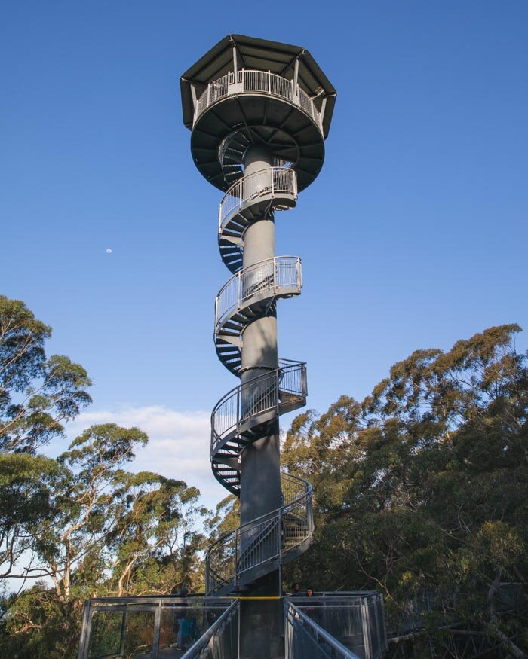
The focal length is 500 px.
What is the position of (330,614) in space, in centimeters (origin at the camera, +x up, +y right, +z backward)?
(-493, 114, -869)

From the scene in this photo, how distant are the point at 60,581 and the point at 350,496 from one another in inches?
572

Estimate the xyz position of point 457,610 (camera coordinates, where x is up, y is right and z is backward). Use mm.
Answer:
(-7594, 5222, -13562)

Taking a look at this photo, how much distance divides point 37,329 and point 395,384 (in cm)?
2124

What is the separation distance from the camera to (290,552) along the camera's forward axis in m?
10.5

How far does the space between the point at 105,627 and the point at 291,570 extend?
15722mm

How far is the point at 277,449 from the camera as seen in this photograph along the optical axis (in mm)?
12180

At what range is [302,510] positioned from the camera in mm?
11734

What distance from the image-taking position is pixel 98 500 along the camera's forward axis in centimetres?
2697

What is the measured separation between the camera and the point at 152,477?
3000 centimetres

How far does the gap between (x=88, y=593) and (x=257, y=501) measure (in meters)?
17.1

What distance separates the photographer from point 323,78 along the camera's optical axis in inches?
670

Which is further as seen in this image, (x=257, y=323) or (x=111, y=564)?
(x=111, y=564)

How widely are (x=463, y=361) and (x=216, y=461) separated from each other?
21.3m

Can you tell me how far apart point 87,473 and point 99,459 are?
3.71ft

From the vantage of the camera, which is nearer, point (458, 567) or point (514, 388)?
point (458, 567)

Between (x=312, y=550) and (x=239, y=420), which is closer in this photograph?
(x=239, y=420)

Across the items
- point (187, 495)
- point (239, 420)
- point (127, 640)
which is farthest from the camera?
point (187, 495)

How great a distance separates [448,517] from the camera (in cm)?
1705

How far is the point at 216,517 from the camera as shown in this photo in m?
35.4

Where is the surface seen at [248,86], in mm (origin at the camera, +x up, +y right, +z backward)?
(7390, -469, -15242)

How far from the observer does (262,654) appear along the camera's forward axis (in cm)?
1014

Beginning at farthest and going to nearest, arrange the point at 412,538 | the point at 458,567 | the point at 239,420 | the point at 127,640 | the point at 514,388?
the point at 514,388 → the point at 412,538 → the point at 458,567 → the point at 239,420 → the point at 127,640
